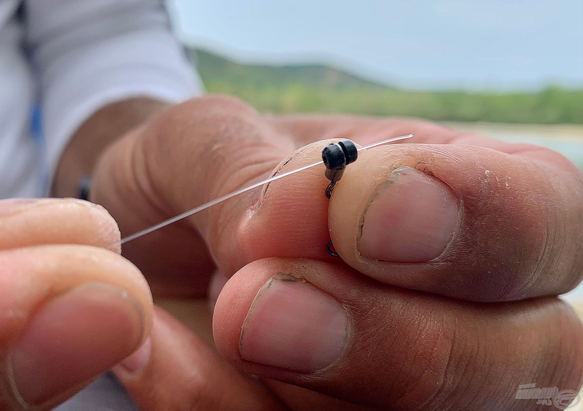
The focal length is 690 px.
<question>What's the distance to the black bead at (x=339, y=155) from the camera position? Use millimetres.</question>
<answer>78 millimetres</answer>
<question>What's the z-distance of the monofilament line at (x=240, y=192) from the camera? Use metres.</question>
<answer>0.092 metres</answer>
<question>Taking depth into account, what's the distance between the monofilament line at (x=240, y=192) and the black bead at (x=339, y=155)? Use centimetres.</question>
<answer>1.9 centimetres</answer>
